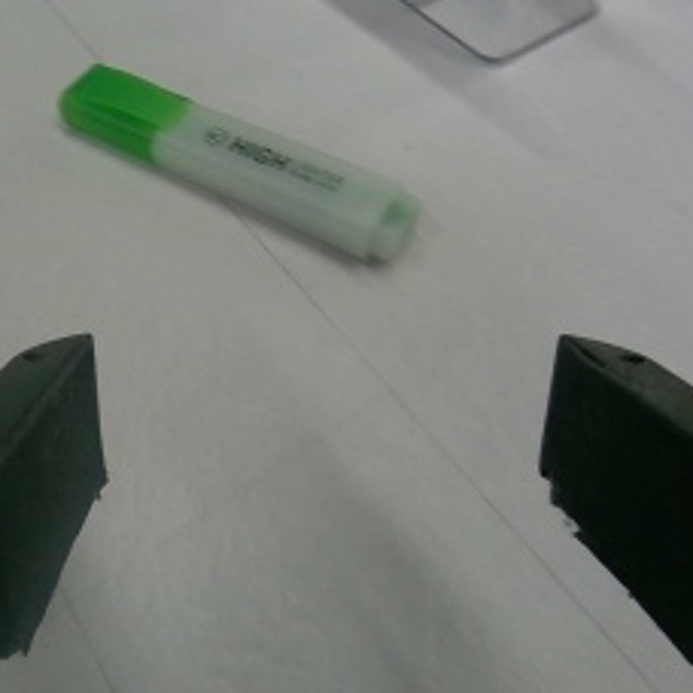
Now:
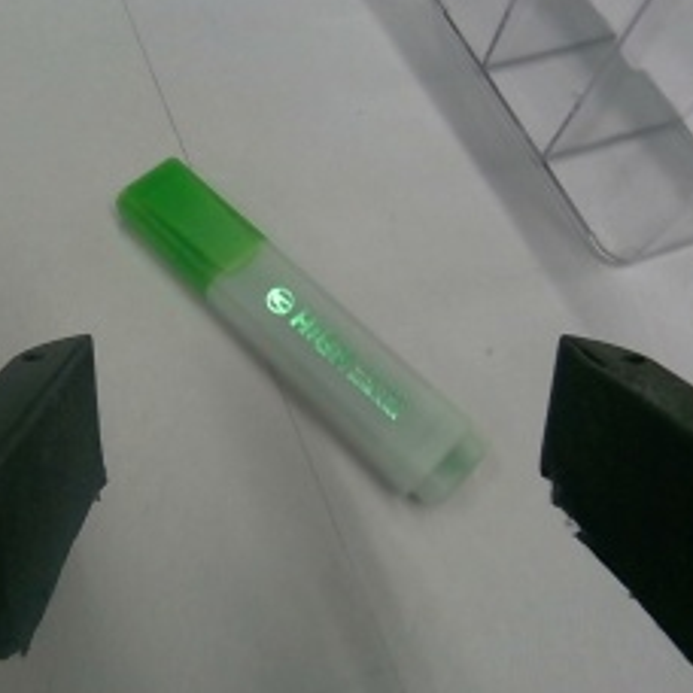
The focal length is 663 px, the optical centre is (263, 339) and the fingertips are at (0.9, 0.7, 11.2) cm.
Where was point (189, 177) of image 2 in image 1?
[115, 72]
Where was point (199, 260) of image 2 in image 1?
[137, 125]
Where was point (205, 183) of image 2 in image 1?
[128, 73]
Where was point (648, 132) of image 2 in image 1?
out of view
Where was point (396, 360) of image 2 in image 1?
[327, 155]
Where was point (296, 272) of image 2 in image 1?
[223, 115]
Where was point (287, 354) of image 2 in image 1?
[233, 174]
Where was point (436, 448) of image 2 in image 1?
[375, 206]
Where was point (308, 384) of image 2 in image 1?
[257, 193]
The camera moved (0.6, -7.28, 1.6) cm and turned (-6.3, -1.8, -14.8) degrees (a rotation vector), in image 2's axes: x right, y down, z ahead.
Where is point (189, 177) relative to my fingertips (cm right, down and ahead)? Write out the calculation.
Same point in image 1: (115, 72)
Lens distortion: small
Corrected for the turn = (115, 72) rotated by (6.3, 1.8, 14.8) degrees = (215, -43)
Shift in y = -43 - 177 = -220 px
Pixels from centre = -43 - 339 = -382 px
Depth = (focal length × move down - pixels from centre × move ahead) / shift = (663 × (-7.28) - (-382) × 1.6) / (-220) = (-4826.64 - (-611.2)) / (-220) = -4215.44 / (-220) = 19.2 cm
Right of the camera = (x - centre x) × depth / focal length = (189 - 263) × 19.2 / 663 = -2.1 cm
Down from the camera = (y - centre y) × depth / focal length = (177 - 339) × 19.2 / 663 = -4.7 cm
Offset = (right, down, depth) - fingertips = (-2.1, -4.7, 19.2) - (0.9, 0.7, 11.2) = (-3.0, -5.4, 8.0) cm
Between the fingers? no
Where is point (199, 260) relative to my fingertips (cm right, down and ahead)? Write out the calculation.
Same point in image 1: (137, 125)
Lens distortion: small
Corrected for the turn = (137, 125) rotated by (6.3, 1.8, 14.8) degrees = (224, 19)
Shift in y = 19 - 260 = -241 px
Pixels from centre = 19 - 339 = -320 px
Depth = (focal length × move down - pixels from centre × move ahead) / shift = (663 × (-7.28) - (-320) × 1.6) / (-241) = (-4826.64 - (-512)) / (-241) = -4314.64 / (-241) = 17.9 cm
Right of the camera = (x - centre x) × depth / focal length = (199 - 263) × 17.9 / 663 = -1.7 cm
Down from the camera = (y - centre y) × depth / focal length = (260 - 339) × 17.9 / 663 = -2.1 cm
Offset = (right, down, depth) - fingertips = (-1.7, -2.1, 17.9) - (0.9, 0.7, 11.2) = (-2.6, -2.8, 6.7) cm
Between the fingers? no
